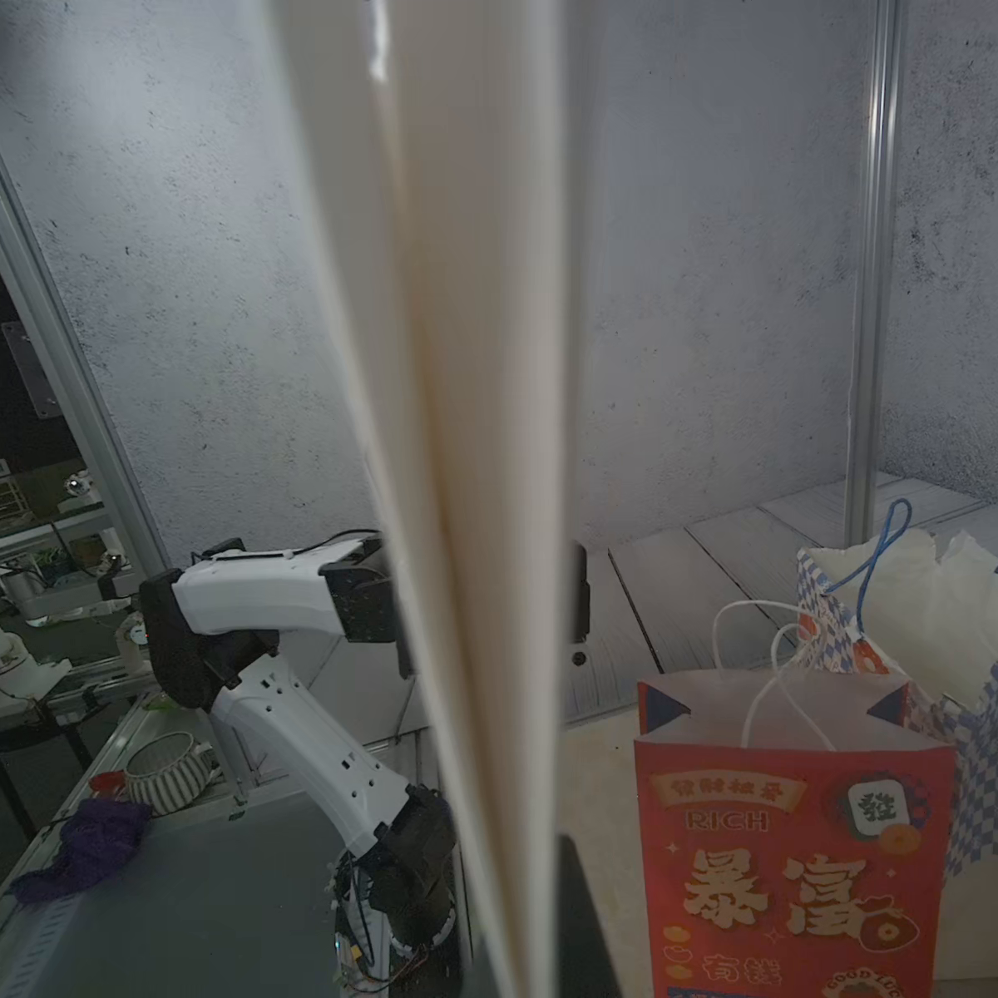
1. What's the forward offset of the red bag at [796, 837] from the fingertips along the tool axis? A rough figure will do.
201 millimetres.
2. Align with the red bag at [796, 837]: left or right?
Right.
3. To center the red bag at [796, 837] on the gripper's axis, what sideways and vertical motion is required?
Right 174 millimetres and down 267 millimetres.
